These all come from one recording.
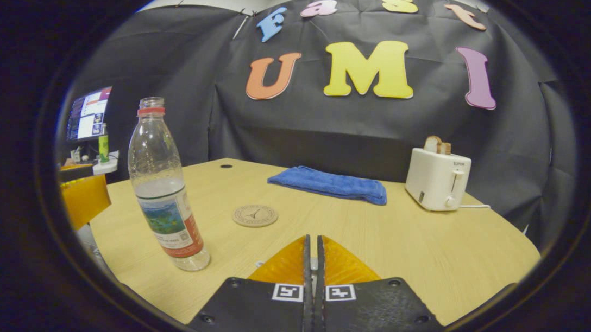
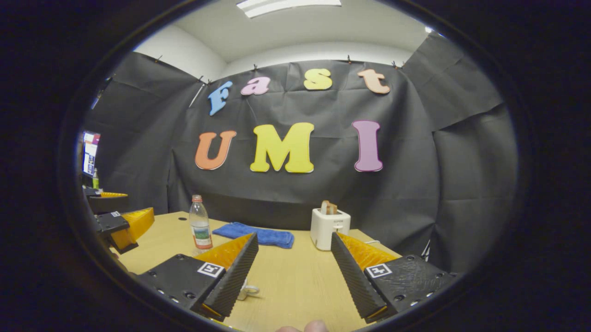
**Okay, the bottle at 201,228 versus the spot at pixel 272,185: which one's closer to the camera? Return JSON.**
{"value": "bottle at 201,228"}

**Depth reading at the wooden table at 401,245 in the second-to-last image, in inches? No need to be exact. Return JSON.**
{"value_in": 9}

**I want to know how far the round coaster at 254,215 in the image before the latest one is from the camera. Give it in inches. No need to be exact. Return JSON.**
{"value_in": 13}

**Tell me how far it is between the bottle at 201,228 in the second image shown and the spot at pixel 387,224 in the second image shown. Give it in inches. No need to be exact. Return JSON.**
{"value_in": 32}

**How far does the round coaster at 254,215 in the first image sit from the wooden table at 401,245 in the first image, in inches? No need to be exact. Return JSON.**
{"value_in": 11}

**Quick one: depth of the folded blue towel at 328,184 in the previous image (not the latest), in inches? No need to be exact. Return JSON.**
{"value_in": 19}

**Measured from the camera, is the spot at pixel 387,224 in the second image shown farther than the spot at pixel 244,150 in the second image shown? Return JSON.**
{"value": false}

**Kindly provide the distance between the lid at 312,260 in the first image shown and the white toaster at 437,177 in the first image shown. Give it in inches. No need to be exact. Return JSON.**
{"value_in": 15}

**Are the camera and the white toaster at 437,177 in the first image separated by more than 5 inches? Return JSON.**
{"value": true}

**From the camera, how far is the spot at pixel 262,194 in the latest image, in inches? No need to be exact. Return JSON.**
{"value_in": 29}

